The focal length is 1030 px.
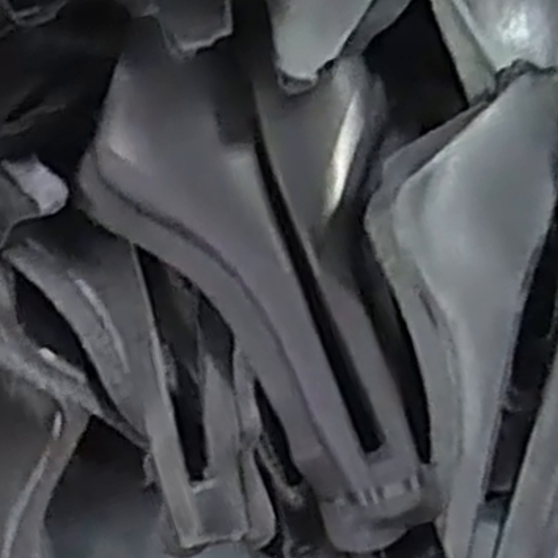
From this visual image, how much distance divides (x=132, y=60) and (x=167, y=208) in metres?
0.059

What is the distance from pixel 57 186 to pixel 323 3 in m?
0.124

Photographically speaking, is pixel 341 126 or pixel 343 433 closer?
pixel 343 433

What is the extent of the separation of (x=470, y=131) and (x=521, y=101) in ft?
0.087

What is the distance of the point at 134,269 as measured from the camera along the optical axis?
425mm

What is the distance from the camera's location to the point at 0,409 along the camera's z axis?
41.6cm

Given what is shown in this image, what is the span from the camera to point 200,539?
1.220 ft

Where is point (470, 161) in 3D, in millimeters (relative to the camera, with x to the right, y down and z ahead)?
(73, -45, 408)

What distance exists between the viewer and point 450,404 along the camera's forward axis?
0.411 m

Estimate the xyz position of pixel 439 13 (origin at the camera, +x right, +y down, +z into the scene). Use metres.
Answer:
(0.064, -0.107, 0.433)

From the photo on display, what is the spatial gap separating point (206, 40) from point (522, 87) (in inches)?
5.36

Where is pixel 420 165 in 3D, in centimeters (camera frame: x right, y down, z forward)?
(5.4, -4.3, 40.9)

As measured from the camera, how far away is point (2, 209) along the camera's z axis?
409 millimetres

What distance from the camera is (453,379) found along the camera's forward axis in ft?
1.350

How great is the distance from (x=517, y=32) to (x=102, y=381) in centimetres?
22.3

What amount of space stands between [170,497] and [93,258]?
0.351ft

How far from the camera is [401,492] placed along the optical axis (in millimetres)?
382

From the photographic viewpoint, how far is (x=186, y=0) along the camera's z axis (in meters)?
0.367

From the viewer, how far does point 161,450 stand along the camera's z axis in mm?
391

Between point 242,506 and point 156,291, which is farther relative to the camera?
point 156,291
